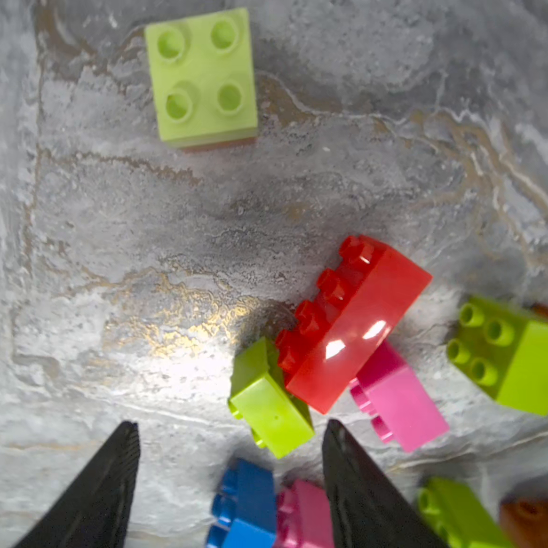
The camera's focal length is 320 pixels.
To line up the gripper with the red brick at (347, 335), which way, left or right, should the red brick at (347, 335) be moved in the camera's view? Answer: left
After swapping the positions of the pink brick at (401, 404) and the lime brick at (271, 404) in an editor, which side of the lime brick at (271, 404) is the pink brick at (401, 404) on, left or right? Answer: left
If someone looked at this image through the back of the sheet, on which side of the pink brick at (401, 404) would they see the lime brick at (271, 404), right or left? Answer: right
